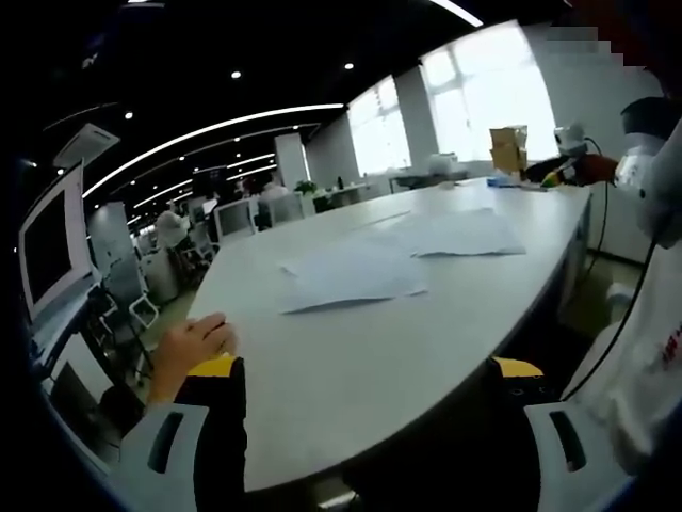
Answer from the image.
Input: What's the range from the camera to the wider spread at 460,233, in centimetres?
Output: 48.7 cm
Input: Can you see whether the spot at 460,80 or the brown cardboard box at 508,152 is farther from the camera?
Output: the spot at 460,80
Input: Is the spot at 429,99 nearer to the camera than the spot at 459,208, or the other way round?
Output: the spot at 459,208
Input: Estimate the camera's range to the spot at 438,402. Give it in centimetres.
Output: 14.0 cm
